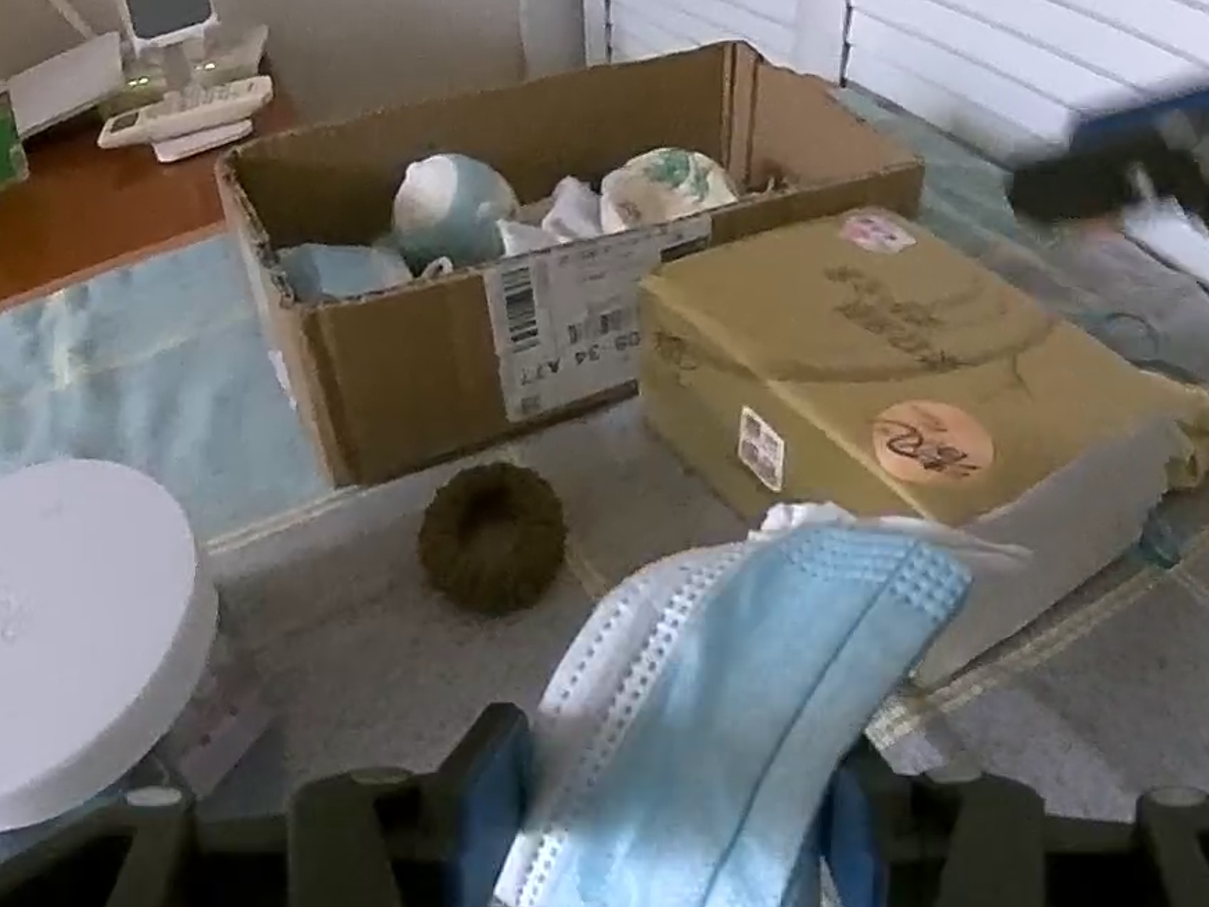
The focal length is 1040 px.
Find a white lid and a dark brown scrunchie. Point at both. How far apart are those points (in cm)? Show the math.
White lid: pixel (31, 639), depth ≈ 18.4 cm
Dark brown scrunchie: pixel (492, 532), depth ≈ 29.3 cm
Gap in the image plane ≈ 8.4 cm
Depth gap = 29.3 − 18.4 = 10.9 cm
Straight-line distance = √(gap in the image plane² + depth gap²) = √(8.4² + 10.9²) = 13.8 cm
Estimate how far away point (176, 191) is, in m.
0.617
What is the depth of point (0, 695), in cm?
17.3
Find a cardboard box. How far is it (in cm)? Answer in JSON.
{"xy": [416, 375], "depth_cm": 29.8}
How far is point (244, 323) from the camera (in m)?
0.388
